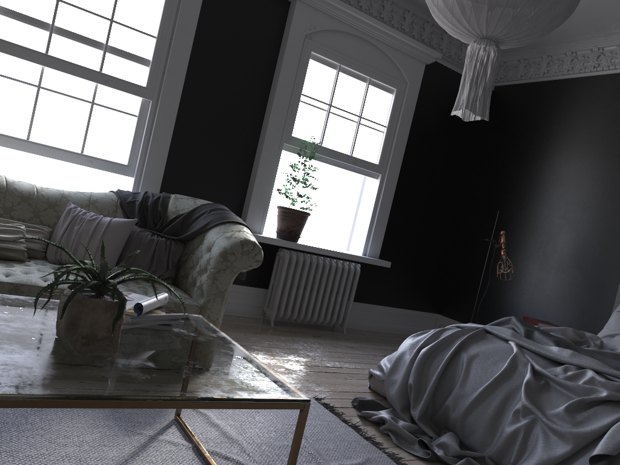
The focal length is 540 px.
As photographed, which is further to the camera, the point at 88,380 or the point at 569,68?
the point at 569,68

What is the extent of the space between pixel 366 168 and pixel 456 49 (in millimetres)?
2017

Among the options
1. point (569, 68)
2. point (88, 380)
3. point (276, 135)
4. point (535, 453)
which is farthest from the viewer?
point (569, 68)

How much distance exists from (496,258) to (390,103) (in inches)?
92.8

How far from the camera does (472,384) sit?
133 inches

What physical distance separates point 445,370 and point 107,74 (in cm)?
368

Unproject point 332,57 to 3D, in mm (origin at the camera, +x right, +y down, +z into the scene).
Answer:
(244, -1994, 5773)

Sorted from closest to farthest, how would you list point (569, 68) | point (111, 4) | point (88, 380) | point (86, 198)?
point (88, 380)
point (86, 198)
point (111, 4)
point (569, 68)

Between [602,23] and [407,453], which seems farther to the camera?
[602,23]

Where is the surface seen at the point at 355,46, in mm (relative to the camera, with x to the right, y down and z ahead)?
(498, -2165, 5921)

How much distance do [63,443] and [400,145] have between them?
506cm

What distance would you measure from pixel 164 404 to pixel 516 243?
19.1 feet

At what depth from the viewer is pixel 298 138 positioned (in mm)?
5716

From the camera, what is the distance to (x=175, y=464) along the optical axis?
2.34 meters

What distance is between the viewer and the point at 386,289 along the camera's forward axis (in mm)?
6847

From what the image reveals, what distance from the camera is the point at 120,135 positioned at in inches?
191

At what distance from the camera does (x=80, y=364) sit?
169 centimetres

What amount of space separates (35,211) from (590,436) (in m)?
3.88

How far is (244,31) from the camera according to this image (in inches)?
210

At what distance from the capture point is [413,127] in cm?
665

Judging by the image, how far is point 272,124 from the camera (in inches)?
216

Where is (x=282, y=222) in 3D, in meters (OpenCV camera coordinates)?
(-0.29, -0.22, 5.64)

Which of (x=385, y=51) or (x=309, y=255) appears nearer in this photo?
(x=309, y=255)
